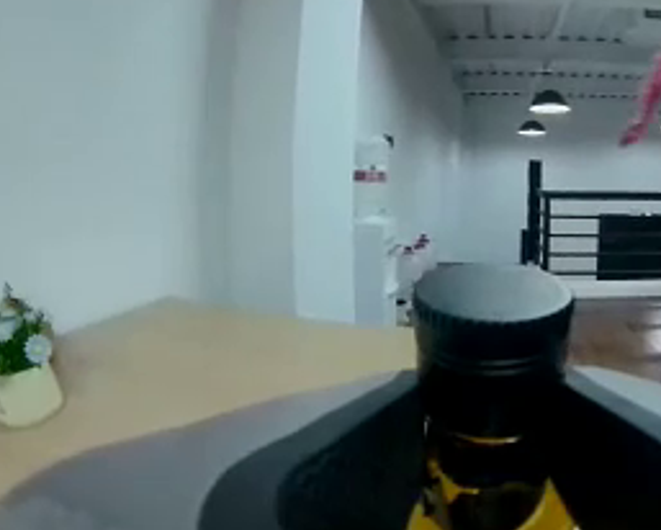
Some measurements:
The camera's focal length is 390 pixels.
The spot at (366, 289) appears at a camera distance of 2.07 m.
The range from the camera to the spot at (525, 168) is 3.85 m.
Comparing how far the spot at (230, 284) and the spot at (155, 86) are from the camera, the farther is the spot at (230, 284).
